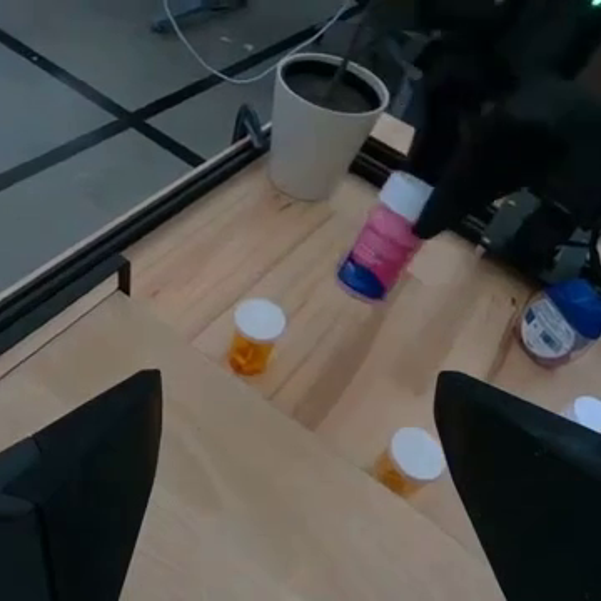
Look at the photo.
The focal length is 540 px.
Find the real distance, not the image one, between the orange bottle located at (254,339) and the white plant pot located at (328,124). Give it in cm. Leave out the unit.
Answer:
28.0
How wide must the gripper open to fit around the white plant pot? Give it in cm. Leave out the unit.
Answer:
11.9
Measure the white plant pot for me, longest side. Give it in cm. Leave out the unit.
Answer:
17.3
